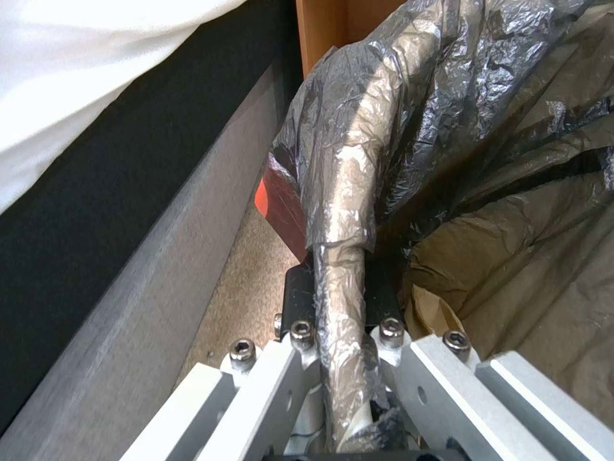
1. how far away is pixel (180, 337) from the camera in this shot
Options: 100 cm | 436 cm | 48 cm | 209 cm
48 cm
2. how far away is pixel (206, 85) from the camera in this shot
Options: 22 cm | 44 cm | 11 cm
44 cm
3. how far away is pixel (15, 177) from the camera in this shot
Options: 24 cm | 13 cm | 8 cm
24 cm
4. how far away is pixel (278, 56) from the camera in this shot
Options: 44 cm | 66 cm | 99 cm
66 cm
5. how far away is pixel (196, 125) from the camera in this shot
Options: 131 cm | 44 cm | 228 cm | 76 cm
44 cm
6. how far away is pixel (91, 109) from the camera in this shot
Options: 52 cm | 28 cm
28 cm
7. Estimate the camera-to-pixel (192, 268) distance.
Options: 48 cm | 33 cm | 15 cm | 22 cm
48 cm
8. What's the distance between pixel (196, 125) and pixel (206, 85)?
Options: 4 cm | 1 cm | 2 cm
4 cm
